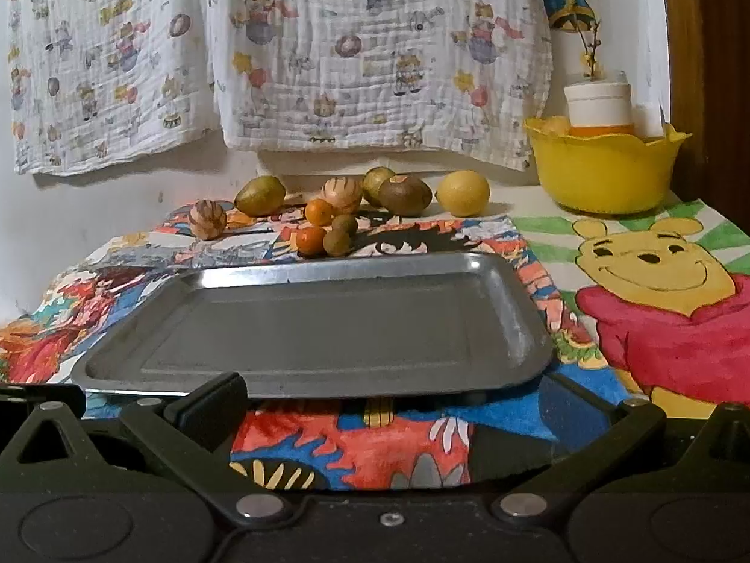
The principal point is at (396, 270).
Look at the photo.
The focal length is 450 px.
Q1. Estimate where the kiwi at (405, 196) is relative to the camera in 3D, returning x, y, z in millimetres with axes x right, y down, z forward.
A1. (15, -85, 535)

